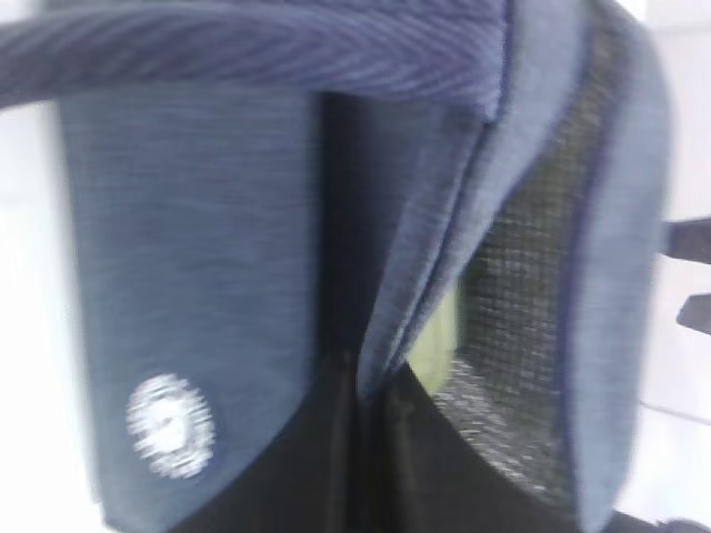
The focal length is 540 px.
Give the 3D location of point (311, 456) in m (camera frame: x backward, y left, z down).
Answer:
(-0.078, 0.006, 0.030)

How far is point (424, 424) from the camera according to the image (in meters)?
0.087

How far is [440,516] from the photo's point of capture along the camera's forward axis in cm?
6.3

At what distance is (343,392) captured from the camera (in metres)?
0.097

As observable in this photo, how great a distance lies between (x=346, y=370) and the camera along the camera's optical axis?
0.347 ft

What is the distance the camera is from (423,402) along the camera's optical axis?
0.094 m

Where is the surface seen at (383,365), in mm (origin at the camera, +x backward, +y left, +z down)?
(-107, -6, 23)

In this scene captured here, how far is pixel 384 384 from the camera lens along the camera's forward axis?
10.1 cm

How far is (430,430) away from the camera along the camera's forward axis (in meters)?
0.085

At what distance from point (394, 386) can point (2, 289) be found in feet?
0.707

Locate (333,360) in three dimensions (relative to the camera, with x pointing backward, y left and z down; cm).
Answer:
(-11.3, 0.4, 2.3)

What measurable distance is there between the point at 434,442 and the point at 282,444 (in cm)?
2.3

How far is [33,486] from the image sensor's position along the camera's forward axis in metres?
0.254

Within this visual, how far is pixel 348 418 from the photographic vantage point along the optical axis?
0.091m
